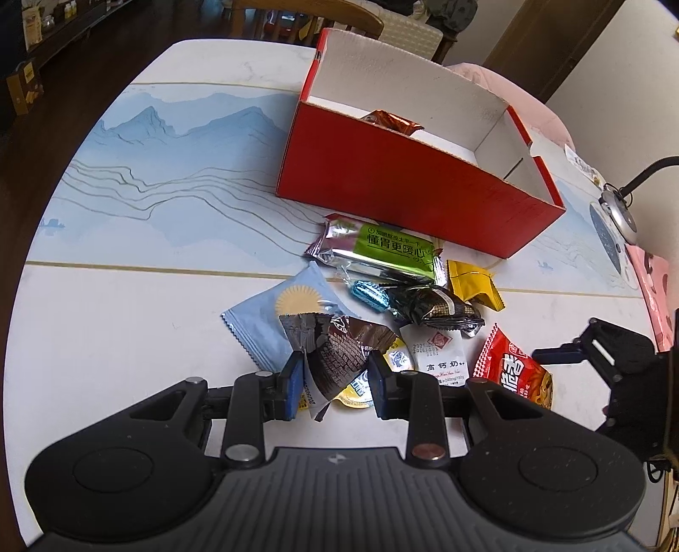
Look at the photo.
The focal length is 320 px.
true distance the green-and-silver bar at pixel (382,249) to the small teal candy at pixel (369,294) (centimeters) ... 4.1
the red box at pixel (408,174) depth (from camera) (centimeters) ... 24.6
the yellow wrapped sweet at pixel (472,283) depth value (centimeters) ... 28.3
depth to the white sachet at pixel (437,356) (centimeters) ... 24.2
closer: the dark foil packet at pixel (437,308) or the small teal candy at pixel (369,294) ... dark foil packet
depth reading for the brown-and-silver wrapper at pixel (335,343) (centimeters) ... 13.9
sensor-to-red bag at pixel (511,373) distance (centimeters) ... 24.1
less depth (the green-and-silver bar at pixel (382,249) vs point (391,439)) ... point (391,439)
